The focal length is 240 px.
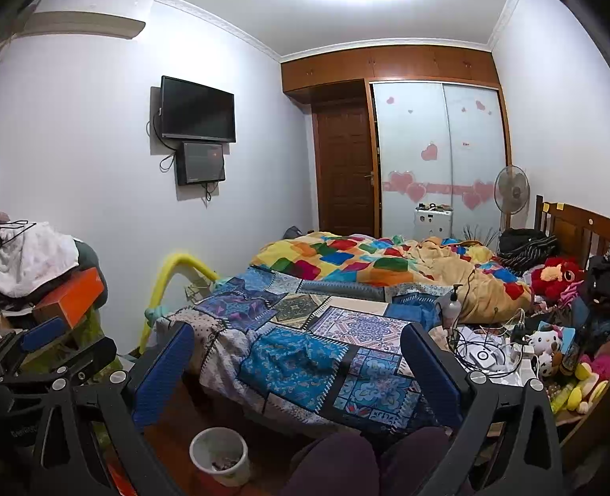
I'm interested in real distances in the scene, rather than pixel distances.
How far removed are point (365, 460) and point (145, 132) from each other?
1689 mm

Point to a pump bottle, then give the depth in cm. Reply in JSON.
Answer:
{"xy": [452, 305], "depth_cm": 71.2}

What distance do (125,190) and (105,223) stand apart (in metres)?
0.22

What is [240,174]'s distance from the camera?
6.569ft

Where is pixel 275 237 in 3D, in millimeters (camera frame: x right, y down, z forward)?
(-317, -110, 2591)

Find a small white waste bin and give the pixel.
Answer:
[219, 476]

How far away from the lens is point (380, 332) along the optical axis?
2.155ft

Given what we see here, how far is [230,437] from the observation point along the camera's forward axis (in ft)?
1.94

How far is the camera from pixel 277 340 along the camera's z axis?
662 mm

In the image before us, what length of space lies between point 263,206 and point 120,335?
1730 mm

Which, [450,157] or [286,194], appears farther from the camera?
[286,194]

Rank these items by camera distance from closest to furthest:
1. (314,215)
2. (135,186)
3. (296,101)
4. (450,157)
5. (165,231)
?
1. (135,186)
2. (165,231)
3. (450,157)
4. (296,101)
5. (314,215)

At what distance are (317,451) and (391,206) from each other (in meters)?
2.42

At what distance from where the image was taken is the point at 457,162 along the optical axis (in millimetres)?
2036

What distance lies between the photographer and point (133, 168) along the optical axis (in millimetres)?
1079

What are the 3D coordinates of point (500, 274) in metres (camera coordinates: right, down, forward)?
(0.903, 0.109, 0.855)

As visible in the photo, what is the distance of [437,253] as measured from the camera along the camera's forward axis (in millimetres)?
1311

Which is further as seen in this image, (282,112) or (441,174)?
(282,112)

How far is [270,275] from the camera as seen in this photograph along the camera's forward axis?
1.19 m
